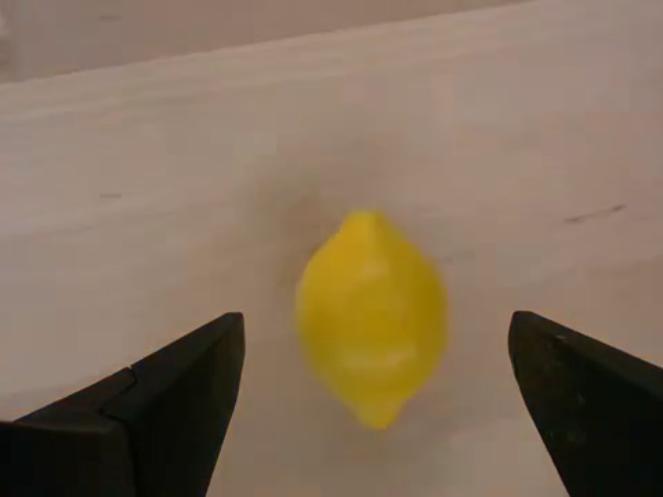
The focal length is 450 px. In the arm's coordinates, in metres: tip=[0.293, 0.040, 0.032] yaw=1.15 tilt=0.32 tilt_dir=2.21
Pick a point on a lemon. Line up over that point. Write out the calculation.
Lemon: at (373, 316)
Where the gripper would land: (359, 323)
Offset right in the picture ≈ 0.004 m
Offset up in the picture ≈ 0.002 m
Picture right, in the arm's axes = (cos(yaw), sin(yaw)) = (cos(1.15), sin(1.15)) = (0.408, 0.913)
Picture up, in the arm's axes = (-sin(yaw), cos(yaw)) = (-0.913, 0.408)
Move = offset right · picture right + offset up · picture up = 0.004 · (0.408, 0.913) + 0.002 · (-0.913, 0.408) = (0.000, 0.004) m
Target = tip + move = (0.293, 0.040) + (0.000, 0.004) = (0.293, 0.044) m
Distance to move = √(0.000² + 0.004²) = 0.004 m
Lined up to begin with (within 0.02 m)? 0.004 < 0.02, so yes
